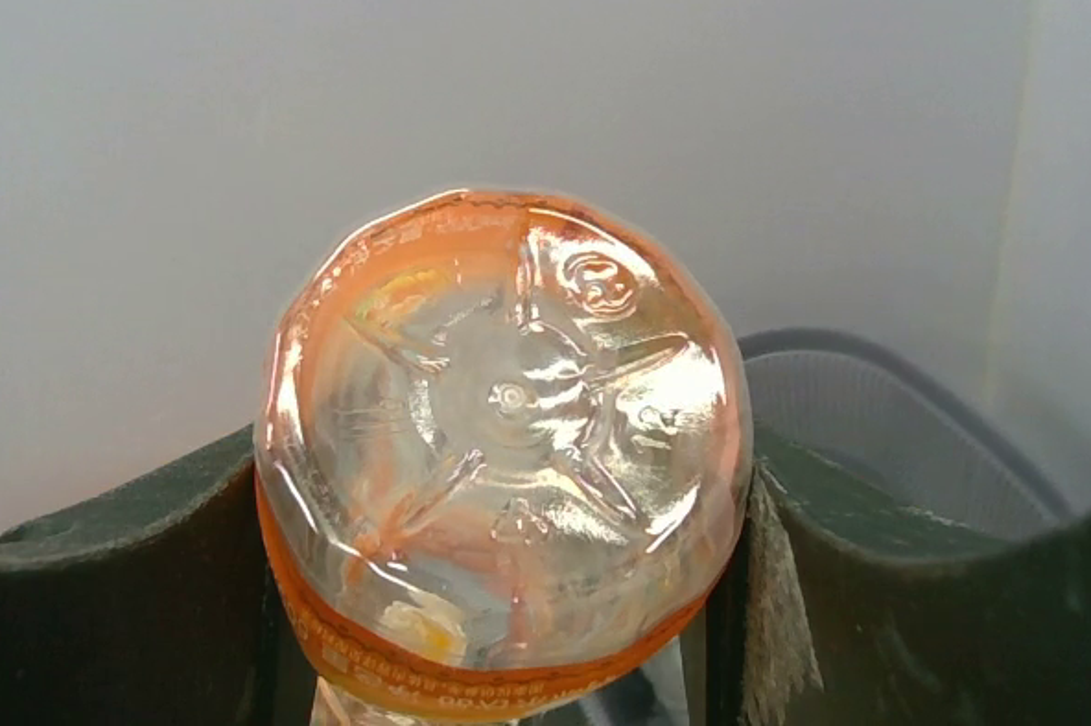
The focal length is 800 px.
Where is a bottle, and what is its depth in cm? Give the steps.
Location: (504, 435)
Endpoints: (257, 459), (751, 451)
Span in the image = √((751 − 257)² + (459 − 451)²) = 494 px
Real span ≈ 5.8 cm
Distance = focal length × real span / span in the image = 800 × 5.8 / 494 = 9.4 cm
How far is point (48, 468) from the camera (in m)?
0.585
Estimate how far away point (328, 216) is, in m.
0.491
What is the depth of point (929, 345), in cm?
56.8
